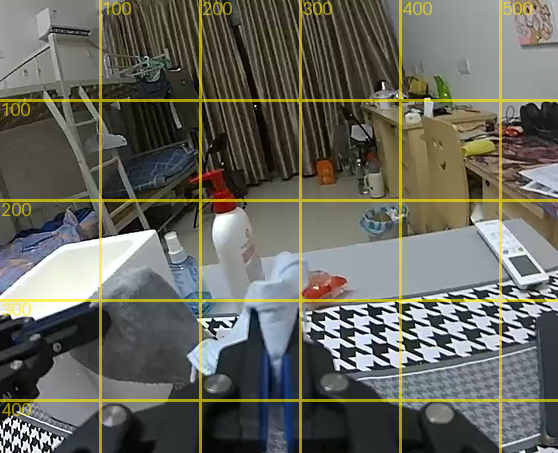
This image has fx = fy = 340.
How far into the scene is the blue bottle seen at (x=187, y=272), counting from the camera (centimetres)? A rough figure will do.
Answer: ~46 cm
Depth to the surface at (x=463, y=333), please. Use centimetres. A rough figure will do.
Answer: ~33 cm
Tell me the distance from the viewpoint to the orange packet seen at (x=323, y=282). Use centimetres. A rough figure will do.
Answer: ~44 cm
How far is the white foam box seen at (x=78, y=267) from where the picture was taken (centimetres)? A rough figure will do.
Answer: ~39 cm
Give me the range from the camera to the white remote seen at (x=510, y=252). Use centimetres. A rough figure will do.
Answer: ~40 cm
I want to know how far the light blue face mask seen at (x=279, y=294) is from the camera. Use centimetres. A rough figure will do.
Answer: ~11 cm
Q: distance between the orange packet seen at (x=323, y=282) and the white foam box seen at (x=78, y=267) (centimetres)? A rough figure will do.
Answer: ~33 cm
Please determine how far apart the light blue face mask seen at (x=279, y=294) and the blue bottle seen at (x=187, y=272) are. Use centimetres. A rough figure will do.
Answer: ~38 cm
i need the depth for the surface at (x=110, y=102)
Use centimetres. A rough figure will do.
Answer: ~327 cm
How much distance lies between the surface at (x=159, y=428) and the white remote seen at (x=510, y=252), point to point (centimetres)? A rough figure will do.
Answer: ~49 cm
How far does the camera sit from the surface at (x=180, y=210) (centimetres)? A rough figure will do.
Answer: ~351 cm
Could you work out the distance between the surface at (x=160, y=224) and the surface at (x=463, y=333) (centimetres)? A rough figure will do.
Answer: ~314 cm
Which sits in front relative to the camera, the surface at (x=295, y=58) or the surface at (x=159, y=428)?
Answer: the surface at (x=159, y=428)
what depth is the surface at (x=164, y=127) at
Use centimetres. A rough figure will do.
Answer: ~387 cm
